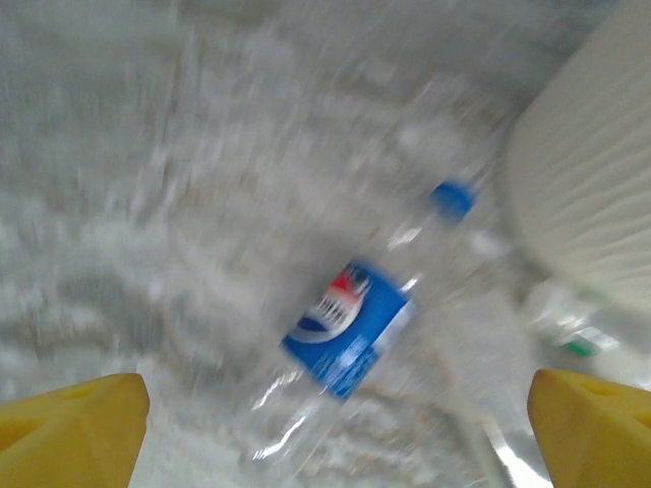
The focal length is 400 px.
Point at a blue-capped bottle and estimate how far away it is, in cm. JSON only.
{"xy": [351, 333], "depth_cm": 24.6}
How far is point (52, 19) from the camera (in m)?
0.337
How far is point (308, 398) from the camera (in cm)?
29.0
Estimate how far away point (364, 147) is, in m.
0.340
